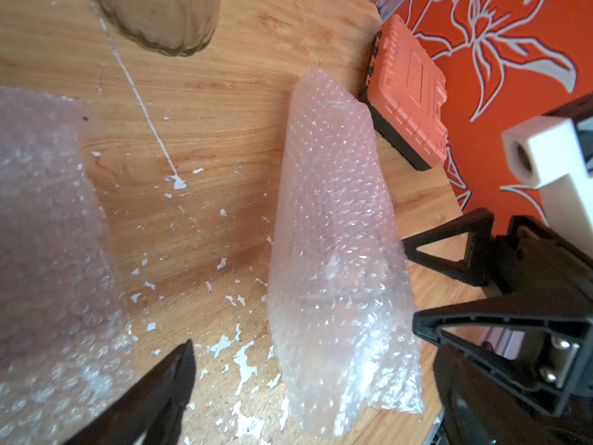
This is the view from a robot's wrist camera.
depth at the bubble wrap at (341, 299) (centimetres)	15.2
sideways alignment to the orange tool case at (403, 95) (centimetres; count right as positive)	14.3
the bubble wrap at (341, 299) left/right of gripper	right
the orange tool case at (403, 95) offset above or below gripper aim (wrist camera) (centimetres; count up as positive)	6.8
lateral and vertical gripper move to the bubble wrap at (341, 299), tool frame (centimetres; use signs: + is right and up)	[1.5, -2.3]
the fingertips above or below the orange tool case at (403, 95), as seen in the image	below
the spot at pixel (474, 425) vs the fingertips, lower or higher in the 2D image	lower
